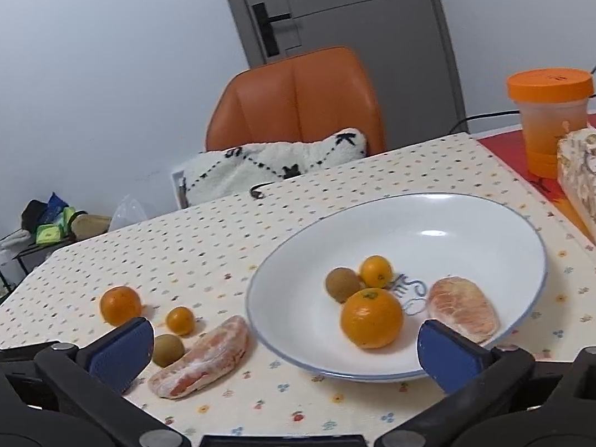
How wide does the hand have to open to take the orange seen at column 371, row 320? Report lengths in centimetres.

I'd estimate 3.7 cm.

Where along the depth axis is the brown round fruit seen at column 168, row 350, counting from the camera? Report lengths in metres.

The brown round fruit seen at column 168, row 350 sits about 0.289 m away.

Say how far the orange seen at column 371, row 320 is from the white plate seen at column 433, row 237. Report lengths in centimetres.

roughly 12.0 cm

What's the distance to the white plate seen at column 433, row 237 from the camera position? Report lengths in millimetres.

It's about 323 mm away.

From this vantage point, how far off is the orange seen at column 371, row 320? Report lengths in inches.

About 9.3 in from the camera.

